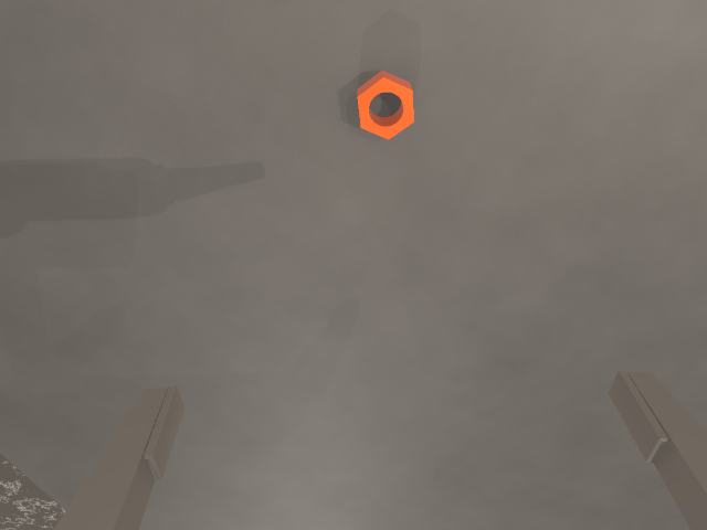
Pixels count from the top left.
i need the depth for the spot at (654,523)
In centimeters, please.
47.8 centimetres
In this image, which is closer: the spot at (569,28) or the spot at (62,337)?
the spot at (569,28)
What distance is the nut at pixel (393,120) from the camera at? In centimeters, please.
23.7 centimetres
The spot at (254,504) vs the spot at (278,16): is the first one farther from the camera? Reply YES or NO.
YES
